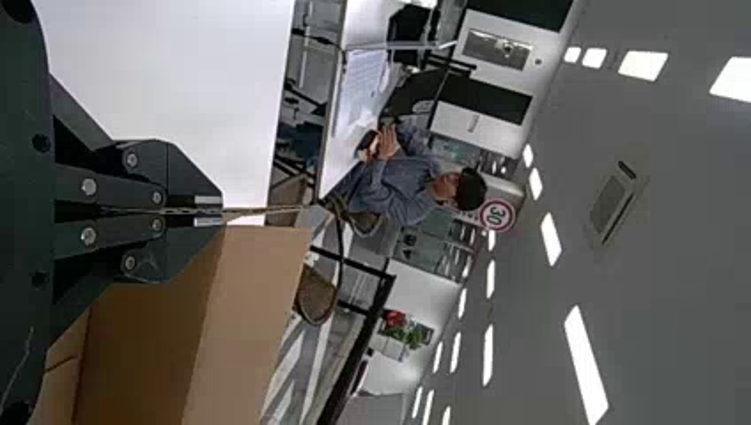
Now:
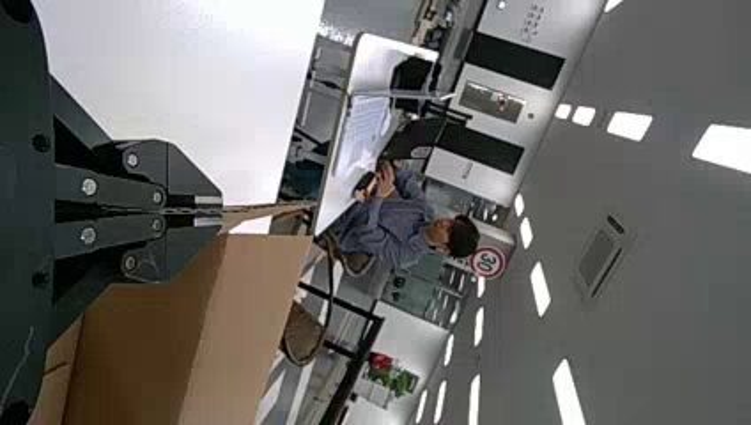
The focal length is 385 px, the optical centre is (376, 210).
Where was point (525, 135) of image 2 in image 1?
[532, 83]
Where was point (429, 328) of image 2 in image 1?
[442, 283]
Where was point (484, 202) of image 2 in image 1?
[492, 155]
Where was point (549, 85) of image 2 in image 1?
[557, 28]
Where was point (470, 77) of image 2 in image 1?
[473, 24]
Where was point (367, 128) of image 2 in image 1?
[365, 85]
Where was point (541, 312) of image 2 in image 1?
[552, 262]
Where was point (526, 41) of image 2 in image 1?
out of view
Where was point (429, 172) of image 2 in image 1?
[434, 128]
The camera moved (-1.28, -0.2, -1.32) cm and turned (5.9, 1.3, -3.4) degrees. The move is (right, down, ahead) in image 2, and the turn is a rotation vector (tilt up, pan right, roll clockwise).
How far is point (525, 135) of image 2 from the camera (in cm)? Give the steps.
Match in image 1: (532, 83)
Lens distortion: small
Corrected for the turn = (532, 83) rotated by (-5.9, -1.3, 3.4) degrees = (524, 135)
Disparity in x = 524 − 525 = -1 px, too small to triangulate
Depth by eye ≈ 737.5 cm
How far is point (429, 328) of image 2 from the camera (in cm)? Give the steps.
Match in image 1: (442, 283)
Lens distortion: small
Corrected for the turn = (442, 283) rotated by (-5.9, -1.3, 3.4) degrees = (429, 328)
Disparity in x = 429 − 429 = 0 px, too small to triangulate
Depth by eye ≈ 828.3 cm
